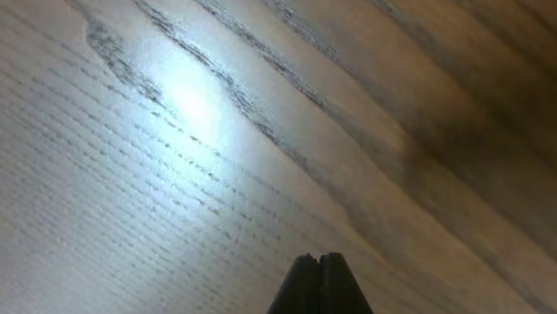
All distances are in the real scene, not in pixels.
the point at (385,254)–the point at (534,23) distance - 0.076 m.
the point at (410,62) distance from lens - 0.104 m.
sensor-to-point at (389,40) distance - 0.103 m.
depth of the point at (258,42) - 0.113 m.
the point at (186,72) compared to the point at (534,23), nearer - The point at (534,23).
the point at (329,146) z distance from camera - 0.121 m.
range to the point at (385,254) - 0.132 m.
measured distance the point at (186,72) to the point at (329,146) - 0.045 m.
